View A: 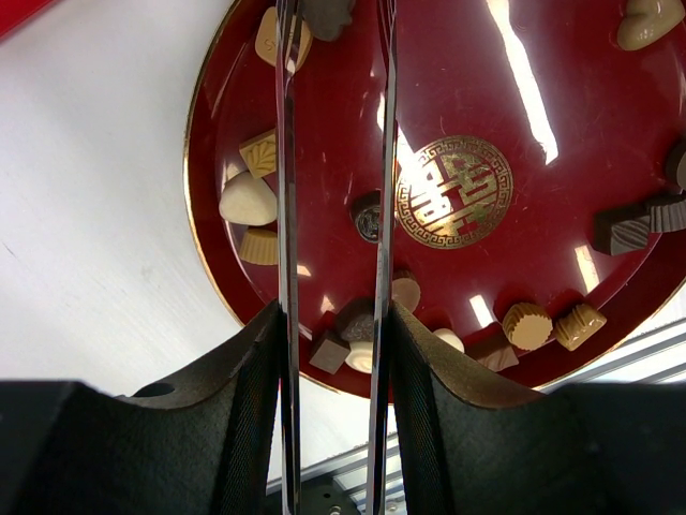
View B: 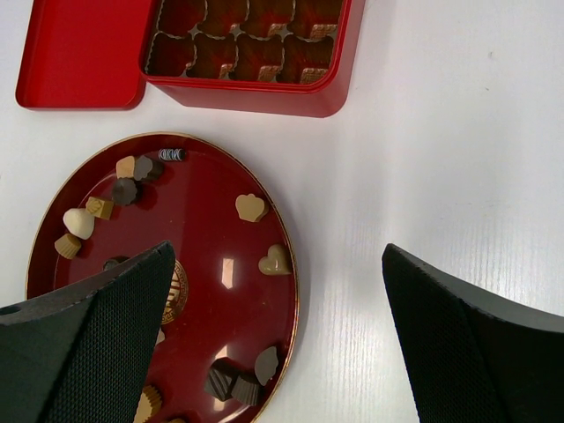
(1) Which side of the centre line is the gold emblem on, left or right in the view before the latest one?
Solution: Right
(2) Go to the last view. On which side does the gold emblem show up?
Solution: Left
